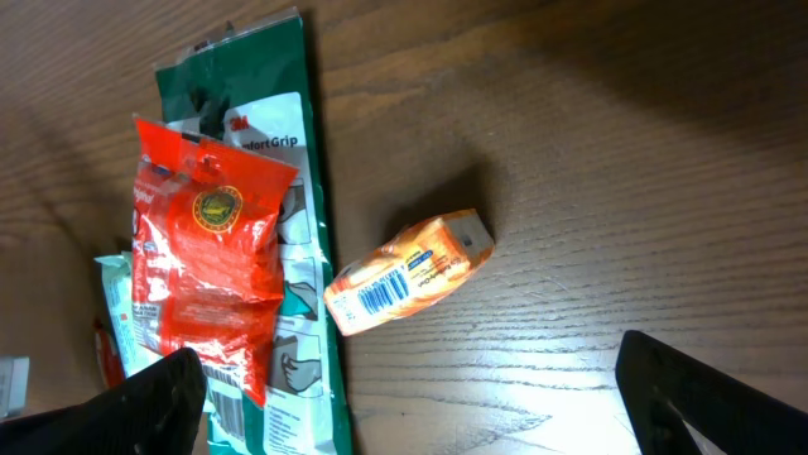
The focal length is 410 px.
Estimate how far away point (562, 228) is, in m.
0.196
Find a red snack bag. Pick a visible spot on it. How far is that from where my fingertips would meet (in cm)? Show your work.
Where the fingertips would meet: at (399, 376), depth ≈ 9.5 cm
Red snack bag: at (211, 187), depth ≈ 22.4 cm
Ahead = object depth - fingertip depth = 22.4 - 9.5 = 12.9 cm
Right of the fingertips ≈ -10.3 cm
Down from the fingertips ≈ -5.6 cm
Straight-line distance = sqrt(ahead^2 + right^2 + down^2) = sqrt(12.9^2 + (-10.3)^2 + (-5.6)^2) = 17.4 cm
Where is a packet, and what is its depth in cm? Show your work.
Location: (392, 285)
Edge pixels: (333, 316), (485, 229)
Span in the image = sqrt((485 - 333)^2 + (316 - 229)^2) = 175 px
Actual span ≈ 8.2 cm
Depth = focal length * actual span / span in the image = 410 * 8.2 / 175 = 19.2 cm
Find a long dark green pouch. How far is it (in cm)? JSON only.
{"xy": [234, 84], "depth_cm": 25.4}
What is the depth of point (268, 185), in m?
0.218
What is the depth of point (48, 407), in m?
0.431
